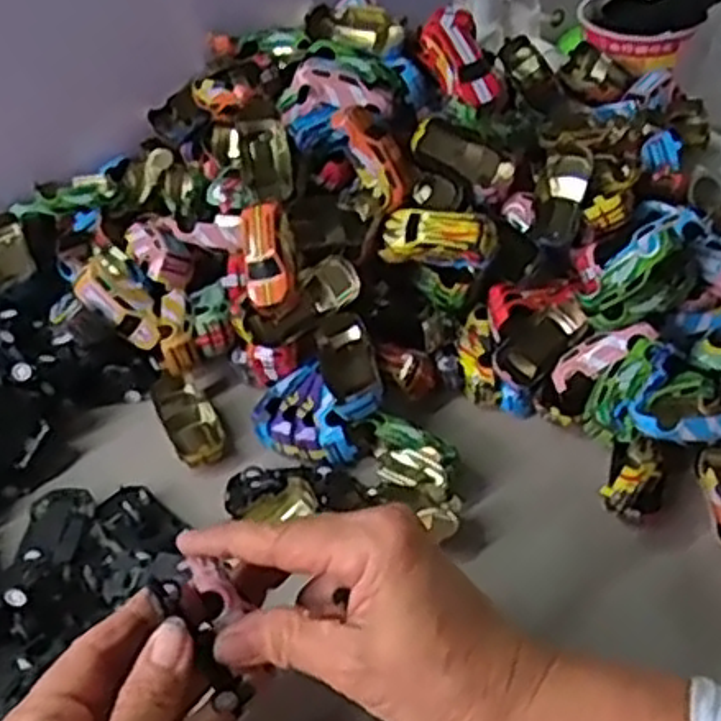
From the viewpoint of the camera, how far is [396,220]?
1.691ft

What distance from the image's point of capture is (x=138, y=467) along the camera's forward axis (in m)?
0.494

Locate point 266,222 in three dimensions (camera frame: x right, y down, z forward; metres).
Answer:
(-0.050, -0.073, 0.490)

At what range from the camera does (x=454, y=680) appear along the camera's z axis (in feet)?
1.056

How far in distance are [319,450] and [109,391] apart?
14.1cm

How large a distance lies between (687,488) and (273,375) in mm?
225

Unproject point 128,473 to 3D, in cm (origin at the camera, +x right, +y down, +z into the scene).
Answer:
(-12.1, 5.9, 49.2)

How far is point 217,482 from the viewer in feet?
1.601

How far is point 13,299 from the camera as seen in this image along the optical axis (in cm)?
57.1

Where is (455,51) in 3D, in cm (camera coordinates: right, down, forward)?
(5.3, -17.2, 50.7)

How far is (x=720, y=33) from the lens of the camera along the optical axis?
0.639 meters

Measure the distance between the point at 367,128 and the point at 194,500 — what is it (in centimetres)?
22.2

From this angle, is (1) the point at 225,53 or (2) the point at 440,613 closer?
(2) the point at 440,613

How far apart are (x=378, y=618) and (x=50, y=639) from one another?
181mm

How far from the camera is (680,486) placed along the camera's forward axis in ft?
1.499

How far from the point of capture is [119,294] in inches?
20.74

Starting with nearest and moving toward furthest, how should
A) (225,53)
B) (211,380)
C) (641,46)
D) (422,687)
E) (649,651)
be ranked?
(422,687), (649,651), (211,380), (225,53), (641,46)

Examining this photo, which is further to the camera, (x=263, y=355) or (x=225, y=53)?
(x=225, y=53)

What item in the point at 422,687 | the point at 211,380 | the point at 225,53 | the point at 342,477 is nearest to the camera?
the point at 422,687

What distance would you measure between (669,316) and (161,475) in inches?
11.39

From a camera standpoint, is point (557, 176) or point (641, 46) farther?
point (641, 46)

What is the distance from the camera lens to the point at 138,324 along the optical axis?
0.532 meters

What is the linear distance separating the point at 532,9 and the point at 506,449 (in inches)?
15.59
